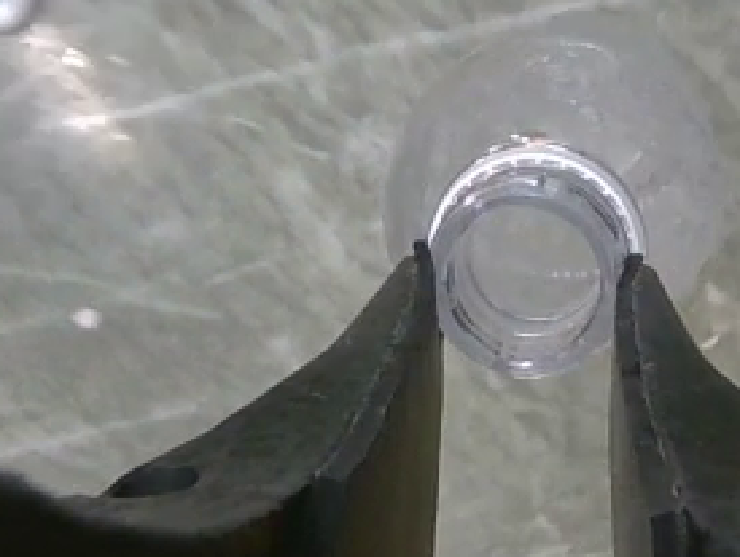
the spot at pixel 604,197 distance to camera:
154mm
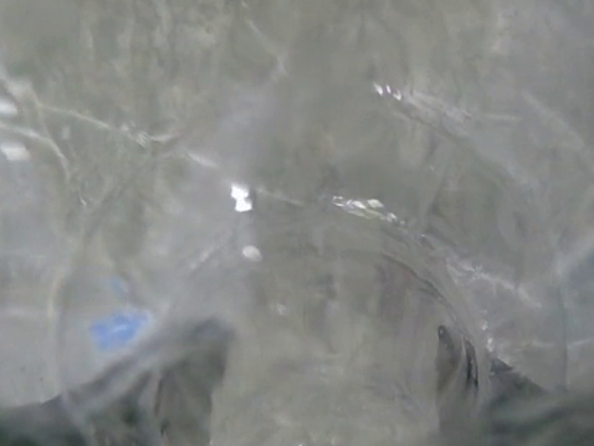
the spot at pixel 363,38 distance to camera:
307mm
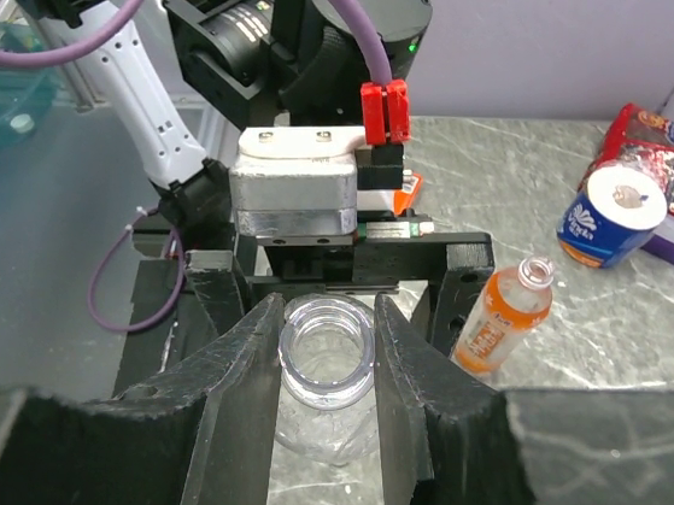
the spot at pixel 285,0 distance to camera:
228mm
